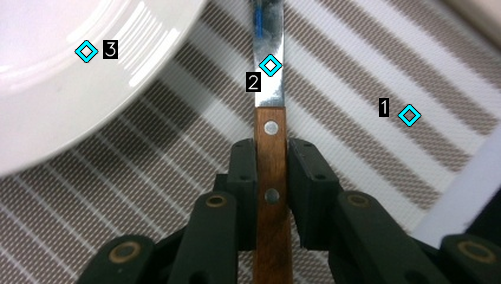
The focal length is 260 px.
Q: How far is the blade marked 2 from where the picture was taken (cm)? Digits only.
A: 10.3
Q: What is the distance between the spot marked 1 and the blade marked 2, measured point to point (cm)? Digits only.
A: 7.4
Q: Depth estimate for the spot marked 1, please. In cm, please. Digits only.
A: 12.3
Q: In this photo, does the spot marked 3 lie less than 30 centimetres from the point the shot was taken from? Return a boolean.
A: True
